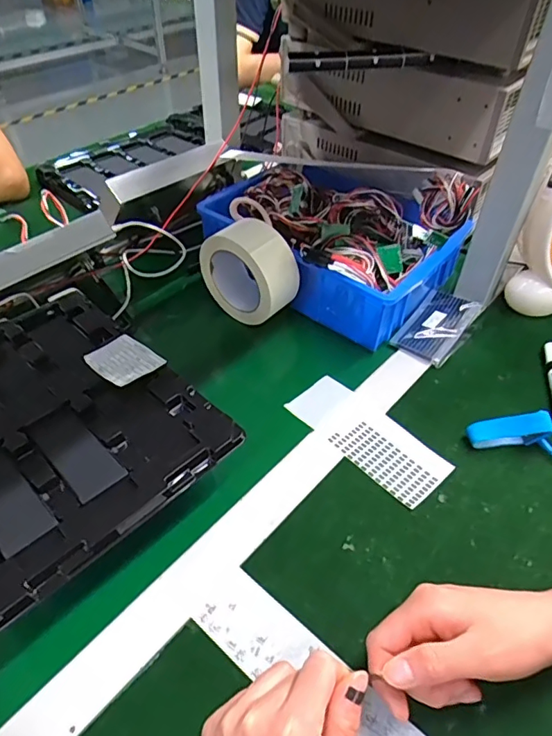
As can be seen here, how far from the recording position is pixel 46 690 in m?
0.347

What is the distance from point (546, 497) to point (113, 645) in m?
0.378

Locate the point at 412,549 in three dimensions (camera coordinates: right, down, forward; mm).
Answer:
(113, 150, 413)

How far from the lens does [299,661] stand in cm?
35.6

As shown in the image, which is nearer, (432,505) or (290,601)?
(290,601)

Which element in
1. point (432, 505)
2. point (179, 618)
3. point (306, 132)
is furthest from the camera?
point (306, 132)

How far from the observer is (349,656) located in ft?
1.178

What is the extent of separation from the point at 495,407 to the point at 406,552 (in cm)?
19.2

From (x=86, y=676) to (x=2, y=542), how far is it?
0.365 ft

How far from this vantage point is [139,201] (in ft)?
2.103

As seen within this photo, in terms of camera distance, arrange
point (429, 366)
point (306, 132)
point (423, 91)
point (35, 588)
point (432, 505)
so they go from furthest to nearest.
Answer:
point (306, 132)
point (423, 91)
point (429, 366)
point (432, 505)
point (35, 588)

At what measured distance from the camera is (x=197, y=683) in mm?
345

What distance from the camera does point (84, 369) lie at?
1.496ft

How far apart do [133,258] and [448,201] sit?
40.5cm

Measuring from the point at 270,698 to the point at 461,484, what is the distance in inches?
9.98

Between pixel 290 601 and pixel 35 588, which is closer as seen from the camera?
pixel 35 588

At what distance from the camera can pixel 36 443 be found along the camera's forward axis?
403mm

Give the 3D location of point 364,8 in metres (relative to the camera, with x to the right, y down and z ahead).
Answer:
(0.106, -0.432, 0.603)

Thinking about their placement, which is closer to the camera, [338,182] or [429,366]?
[429,366]

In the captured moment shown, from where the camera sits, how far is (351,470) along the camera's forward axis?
0.462m

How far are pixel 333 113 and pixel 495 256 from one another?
303 mm

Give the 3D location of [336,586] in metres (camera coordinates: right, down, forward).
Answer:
(0.047, 0.171, 0.393)

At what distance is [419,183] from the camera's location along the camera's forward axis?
61.1 centimetres
